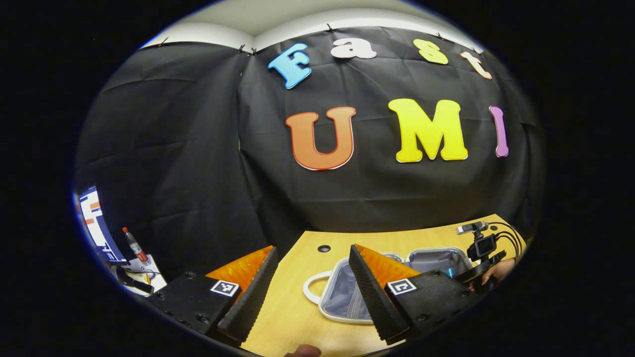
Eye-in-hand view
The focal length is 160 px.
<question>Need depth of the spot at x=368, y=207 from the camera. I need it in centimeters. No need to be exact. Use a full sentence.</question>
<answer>From where the picture was taken, the spot at x=368, y=207 is about 59 cm away.</answer>
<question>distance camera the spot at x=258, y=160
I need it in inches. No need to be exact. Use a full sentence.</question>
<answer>The depth of the spot at x=258, y=160 is 26 in.</answer>
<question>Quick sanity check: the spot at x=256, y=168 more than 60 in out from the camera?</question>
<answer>no</answer>
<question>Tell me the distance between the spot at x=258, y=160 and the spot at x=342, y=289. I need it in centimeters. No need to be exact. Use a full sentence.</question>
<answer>Measured in 3D, the distance from the spot at x=258, y=160 to the spot at x=342, y=289 is 62 cm.</answer>
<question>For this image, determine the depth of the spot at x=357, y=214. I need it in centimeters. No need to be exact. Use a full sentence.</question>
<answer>From where the picture was taken, the spot at x=357, y=214 is about 61 cm away.</answer>
